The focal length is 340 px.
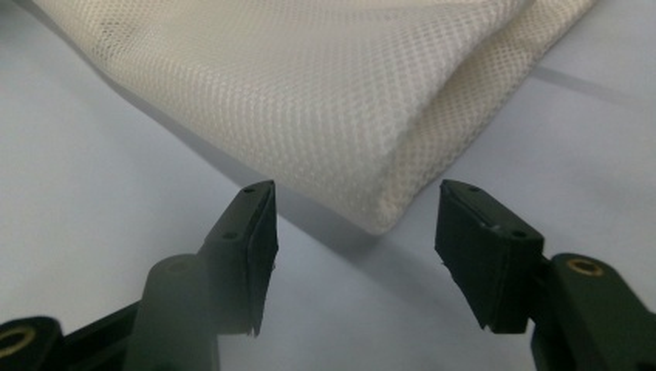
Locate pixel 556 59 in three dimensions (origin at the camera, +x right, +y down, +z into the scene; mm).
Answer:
(123, -67, 179)

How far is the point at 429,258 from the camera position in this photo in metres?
0.132

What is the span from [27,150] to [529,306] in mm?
244

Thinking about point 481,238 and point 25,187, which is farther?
point 25,187

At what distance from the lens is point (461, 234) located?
0.082 metres

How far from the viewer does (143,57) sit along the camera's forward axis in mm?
183

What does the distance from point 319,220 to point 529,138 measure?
10.5 cm

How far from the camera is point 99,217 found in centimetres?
15.8

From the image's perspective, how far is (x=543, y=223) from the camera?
5.29 inches

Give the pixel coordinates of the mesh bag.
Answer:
(387,209)

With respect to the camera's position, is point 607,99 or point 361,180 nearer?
point 361,180

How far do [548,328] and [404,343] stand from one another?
63 millimetres

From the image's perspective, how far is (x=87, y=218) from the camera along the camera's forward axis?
0.159 metres

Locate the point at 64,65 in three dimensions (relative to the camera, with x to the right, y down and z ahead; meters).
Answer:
(-0.177, -0.080, 0.224)

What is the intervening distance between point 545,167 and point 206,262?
0.145 metres

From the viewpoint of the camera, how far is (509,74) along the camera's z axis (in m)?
0.171

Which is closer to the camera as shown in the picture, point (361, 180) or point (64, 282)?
point (361, 180)

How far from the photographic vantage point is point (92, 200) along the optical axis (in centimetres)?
16.4
